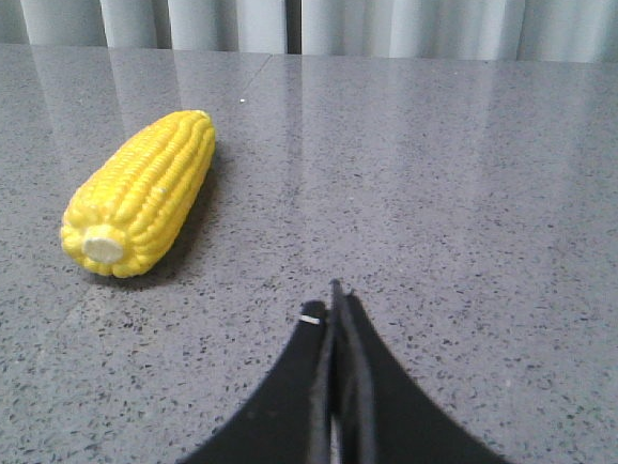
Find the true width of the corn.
5.1 centimeters
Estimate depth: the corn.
23.4 centimeters
